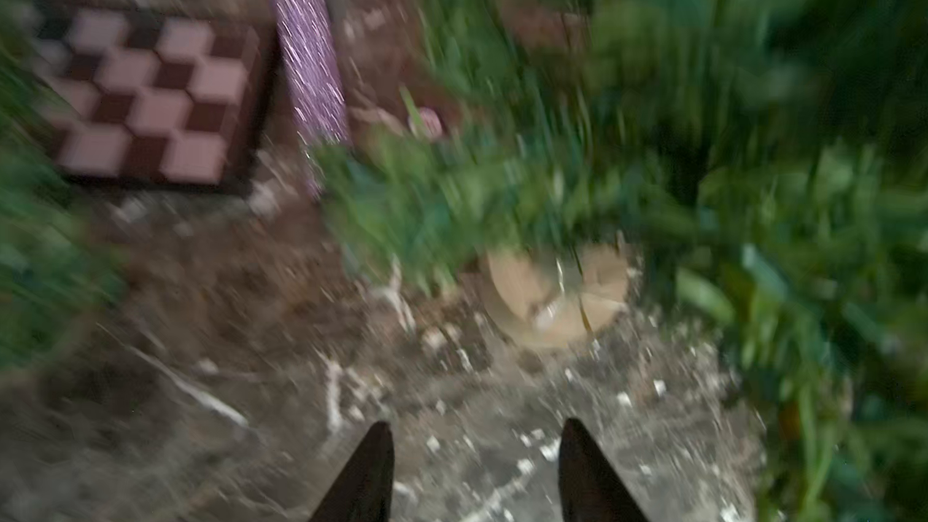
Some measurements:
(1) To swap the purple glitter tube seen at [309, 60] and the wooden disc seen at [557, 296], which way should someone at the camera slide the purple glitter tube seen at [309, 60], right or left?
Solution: right
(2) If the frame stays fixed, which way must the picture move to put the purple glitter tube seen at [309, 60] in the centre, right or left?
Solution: right
